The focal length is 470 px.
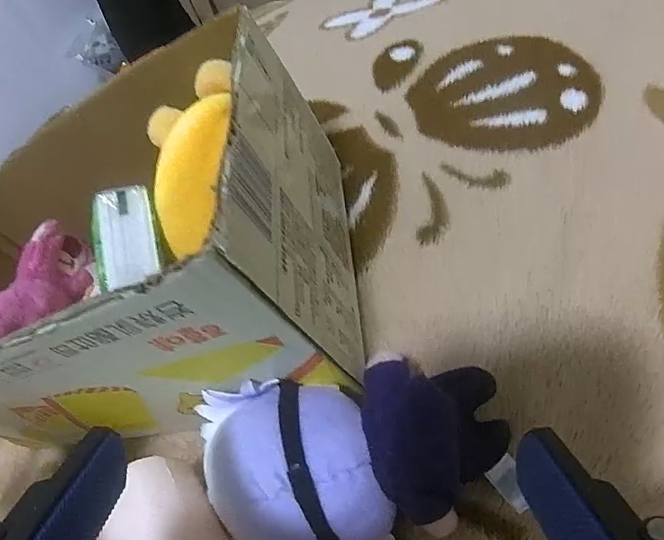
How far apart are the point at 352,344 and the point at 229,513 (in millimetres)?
80

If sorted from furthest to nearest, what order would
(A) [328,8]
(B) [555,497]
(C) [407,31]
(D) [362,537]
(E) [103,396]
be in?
1. (A) [328,8]
2. (C) [407,31]
3. (E) [103,396]
4. (D) [362,537]
5. (B) [555,497]

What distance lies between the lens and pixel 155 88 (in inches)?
8.29

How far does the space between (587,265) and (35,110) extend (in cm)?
124.6

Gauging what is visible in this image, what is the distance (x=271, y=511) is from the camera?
0.13m

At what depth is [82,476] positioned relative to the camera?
0.270 feet

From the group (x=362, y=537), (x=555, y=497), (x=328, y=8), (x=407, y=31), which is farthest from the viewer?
(x=328, y=8)

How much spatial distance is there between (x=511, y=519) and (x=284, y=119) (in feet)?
0.57

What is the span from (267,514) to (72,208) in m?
0.23

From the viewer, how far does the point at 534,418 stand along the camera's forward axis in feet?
0.51

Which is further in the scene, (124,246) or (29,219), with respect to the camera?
(29,219)

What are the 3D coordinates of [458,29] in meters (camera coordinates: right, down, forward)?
(0.093, -0.176, 0.300)

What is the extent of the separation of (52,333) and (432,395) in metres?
0.12

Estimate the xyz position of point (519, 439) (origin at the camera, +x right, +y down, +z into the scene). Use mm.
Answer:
(69, 61, 152)

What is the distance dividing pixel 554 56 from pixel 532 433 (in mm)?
250

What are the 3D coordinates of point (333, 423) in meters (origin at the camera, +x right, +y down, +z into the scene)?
(0.001, 0.049, 0.142)

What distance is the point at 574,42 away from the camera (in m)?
0.25

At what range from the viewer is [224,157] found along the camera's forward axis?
0.12 metres

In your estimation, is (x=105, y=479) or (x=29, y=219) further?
(x=29, y=219)

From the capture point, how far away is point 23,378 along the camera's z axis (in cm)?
14.7

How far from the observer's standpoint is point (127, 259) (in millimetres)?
179

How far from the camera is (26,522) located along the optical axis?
0.207ft
